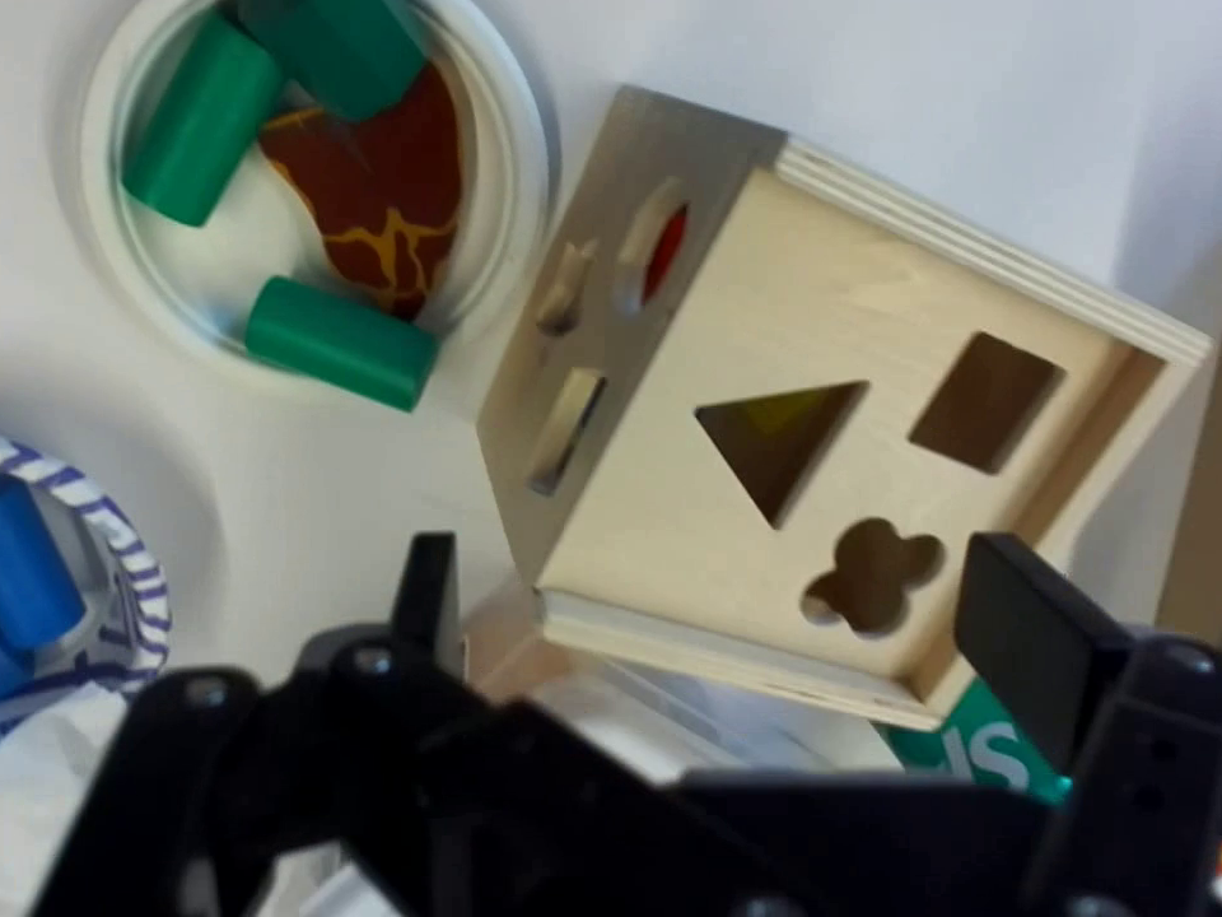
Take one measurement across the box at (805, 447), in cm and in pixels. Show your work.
Actual size ≈ 13.9 cm
Endpoints: (696, 676), (923, 203)
Size in the image = √((923 - 696)² + (676 - 203)²) = 525 px
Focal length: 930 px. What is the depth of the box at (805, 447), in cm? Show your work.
Depth = focal length × actual size / size in the image = 930 × 13.9 / 525 = 24.6 cm
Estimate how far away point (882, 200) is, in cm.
21.3
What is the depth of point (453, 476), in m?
0.38
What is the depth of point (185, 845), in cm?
8.6
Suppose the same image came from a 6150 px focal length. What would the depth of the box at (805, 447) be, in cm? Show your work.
Depth = focal length × actual size / size in the image = 6150 × 13.9 / 525 = 162.8 cm
